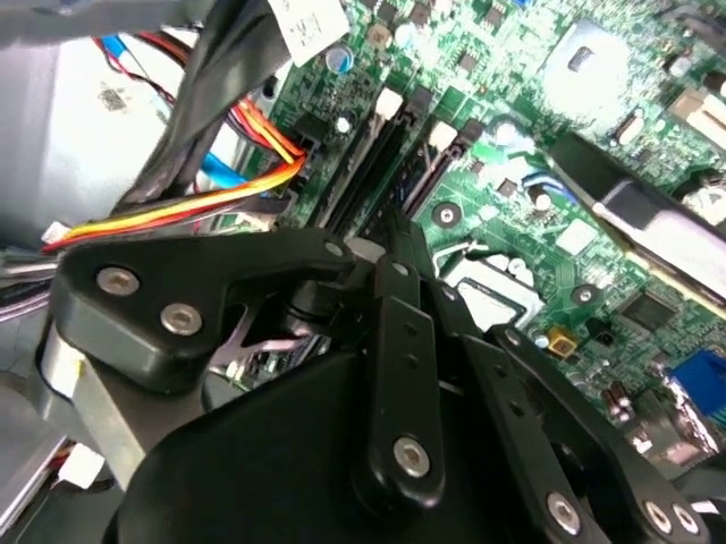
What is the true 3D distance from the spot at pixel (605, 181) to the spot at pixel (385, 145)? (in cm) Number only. 7.7
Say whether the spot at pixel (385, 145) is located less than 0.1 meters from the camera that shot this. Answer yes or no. No
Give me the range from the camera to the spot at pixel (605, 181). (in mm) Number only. 110
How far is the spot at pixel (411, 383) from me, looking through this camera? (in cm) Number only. 8.0
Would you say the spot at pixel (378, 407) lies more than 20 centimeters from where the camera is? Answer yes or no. No
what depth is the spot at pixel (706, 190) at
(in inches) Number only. 6.6
